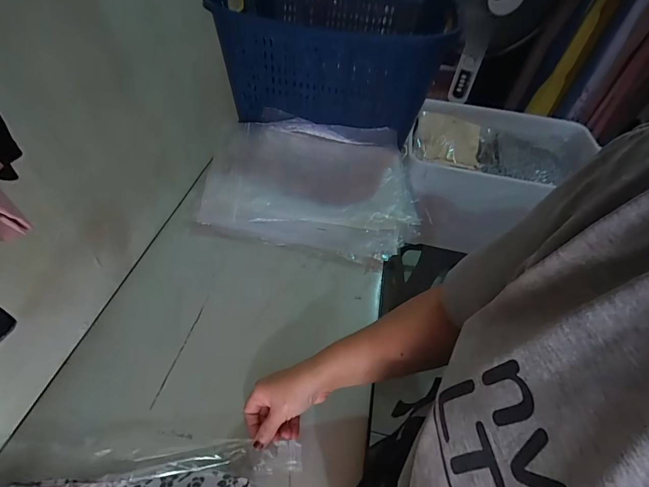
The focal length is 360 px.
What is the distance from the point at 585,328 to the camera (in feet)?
0.660

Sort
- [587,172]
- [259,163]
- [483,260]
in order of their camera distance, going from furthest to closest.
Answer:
[259,163] → [483,260] → [587,172]

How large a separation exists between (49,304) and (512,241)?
134.5 centimetres

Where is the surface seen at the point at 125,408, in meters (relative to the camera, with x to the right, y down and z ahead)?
(-0.269, 0.223, 0.476)

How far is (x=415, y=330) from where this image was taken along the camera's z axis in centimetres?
41.5

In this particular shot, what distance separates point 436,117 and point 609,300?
1004 millimetres

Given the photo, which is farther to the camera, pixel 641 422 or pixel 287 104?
pixel 287 104

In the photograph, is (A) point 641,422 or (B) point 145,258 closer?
(A) point 641,422

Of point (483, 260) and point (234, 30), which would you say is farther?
point (234, 30)

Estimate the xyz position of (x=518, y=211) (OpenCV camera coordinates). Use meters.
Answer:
(0.546, -0.091, 1.025)

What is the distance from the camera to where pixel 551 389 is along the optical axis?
8.18 inches

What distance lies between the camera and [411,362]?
1.411 ft

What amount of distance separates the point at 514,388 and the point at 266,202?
1.950ft

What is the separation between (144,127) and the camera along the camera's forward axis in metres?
1.034

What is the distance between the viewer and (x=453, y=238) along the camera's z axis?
3.630 feet

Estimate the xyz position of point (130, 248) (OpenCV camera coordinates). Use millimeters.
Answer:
(-703, 16, 1258)

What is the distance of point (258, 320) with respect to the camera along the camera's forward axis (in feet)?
1.964

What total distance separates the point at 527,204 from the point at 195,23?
95.3cm

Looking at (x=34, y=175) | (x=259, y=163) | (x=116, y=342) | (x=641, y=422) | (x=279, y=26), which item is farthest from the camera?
(x=34, y=175)

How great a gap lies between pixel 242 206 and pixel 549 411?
0.605m

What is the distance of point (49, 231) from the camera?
104.1 centimetres

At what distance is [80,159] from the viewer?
3.230 ft

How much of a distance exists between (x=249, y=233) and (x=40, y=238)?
0.782 metres
